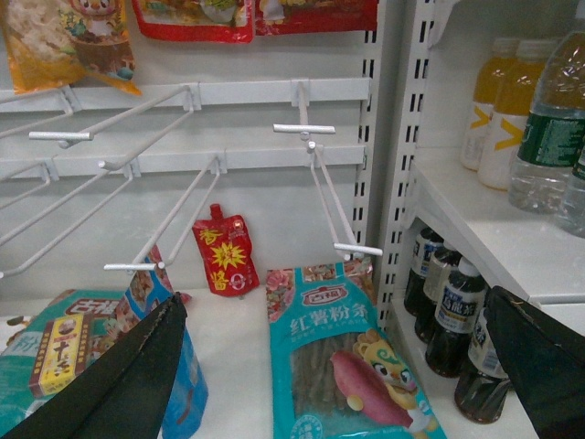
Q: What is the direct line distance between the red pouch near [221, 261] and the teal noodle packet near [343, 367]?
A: About 29.2 cm, straight-line.
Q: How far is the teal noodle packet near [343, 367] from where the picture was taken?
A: Close to 48.3 cm.
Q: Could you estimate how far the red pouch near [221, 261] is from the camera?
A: The depth is 66.0 cm.
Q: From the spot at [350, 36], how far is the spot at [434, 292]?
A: Estimated: 40.8 cm.
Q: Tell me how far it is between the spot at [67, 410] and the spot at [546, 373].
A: Somewhere around 9.6 cm.
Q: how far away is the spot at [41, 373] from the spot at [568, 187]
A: I get 64.9 cm.
